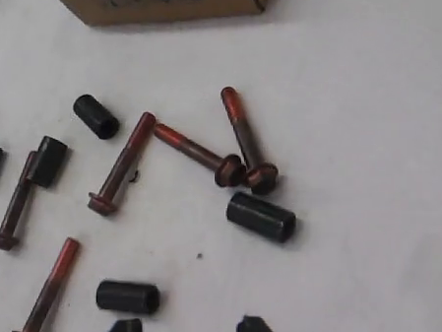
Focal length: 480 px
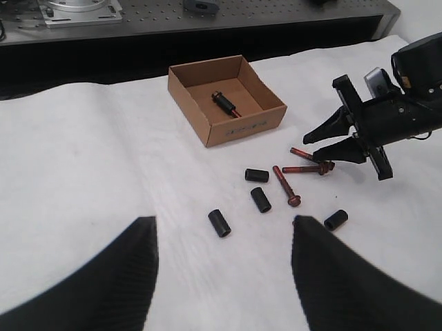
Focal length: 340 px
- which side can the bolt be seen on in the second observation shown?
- right
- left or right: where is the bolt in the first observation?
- left
